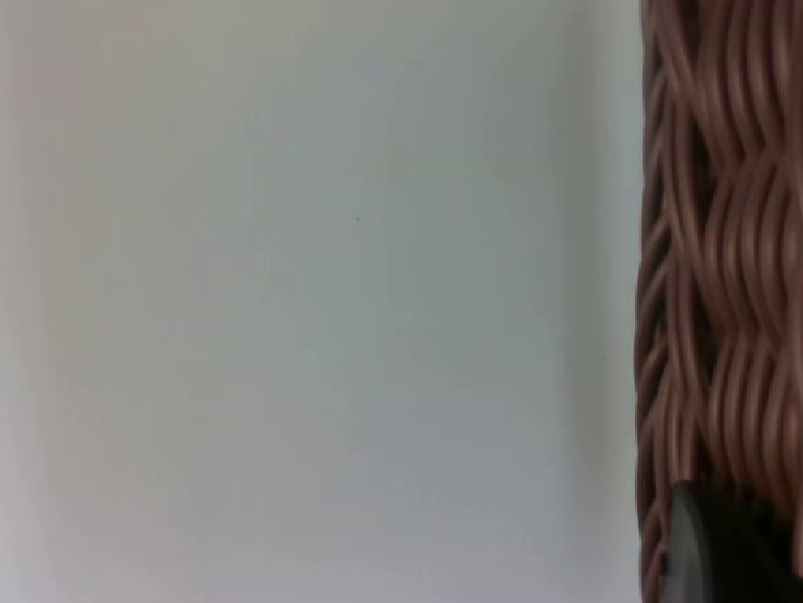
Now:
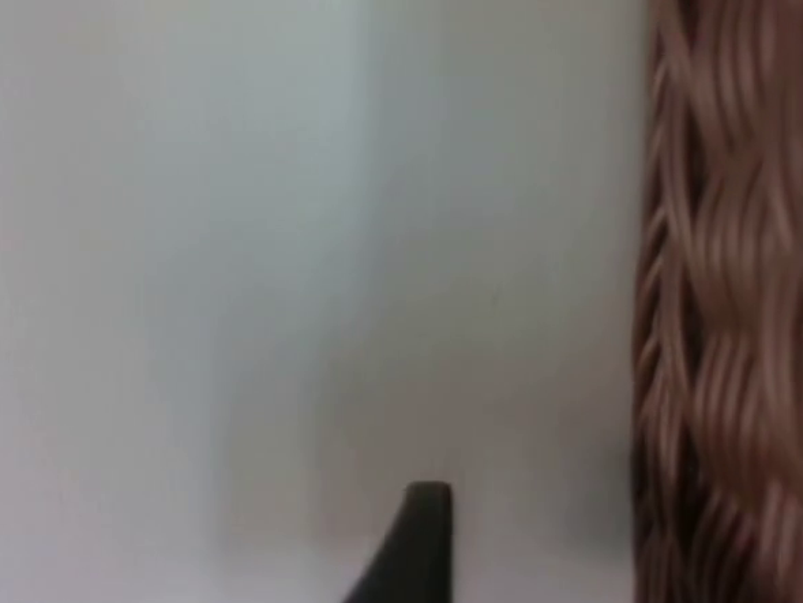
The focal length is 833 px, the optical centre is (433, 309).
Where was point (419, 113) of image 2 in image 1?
[364, 49]
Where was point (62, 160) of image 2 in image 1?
[226, 59]
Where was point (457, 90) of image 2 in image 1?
[380, 40]
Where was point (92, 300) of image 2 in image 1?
[236, 114]
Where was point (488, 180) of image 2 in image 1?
[394, 79]
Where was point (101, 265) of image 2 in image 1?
[240, 101]
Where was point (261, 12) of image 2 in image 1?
[300, 7]
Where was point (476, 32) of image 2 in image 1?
[388, 17]
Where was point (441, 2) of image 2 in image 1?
[372, 4]
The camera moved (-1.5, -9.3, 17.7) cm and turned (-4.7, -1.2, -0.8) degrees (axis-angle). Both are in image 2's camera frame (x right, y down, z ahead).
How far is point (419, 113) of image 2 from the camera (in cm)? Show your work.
In image 1: (364, 49)
Lens distortion: small
With the camera's turn undone = (364, 49) rotated by (4.7, 1.2, 0.8) degrees = (384, -29)
Disparity in y = -29 - 113 = -142 px
Pixels from centre = -29 - 309 = -338 px
Depth = (focal length * move down - pixels from centre * move ahead) / disparity = (833 * (-9.3) - (-338) * 17.7) / (-142) = (-7746.9 - (-5982.6)) / (-142) = -1764.3 / (-142) = 12.4 cm
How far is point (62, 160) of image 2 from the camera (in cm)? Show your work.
In image 1: (226, 59)
Lens distortion: small
With the camera's turn undone = (226, 59) rotated by (4.7, 1.2, 0.8) degrees = (243, -19)
Disparity in x = 243 - 62 = 181 px
Pixels from centre = 243 - 433 = -190 px
Depth = (focal length * move right - pixels from centre * move ahead) / disparity = (833 * (-1.5) - (-190) * 17.7) / 181 = (-1249.5 - (-3363)) / 181 = 2113.5 / 181 = 11.7 cm
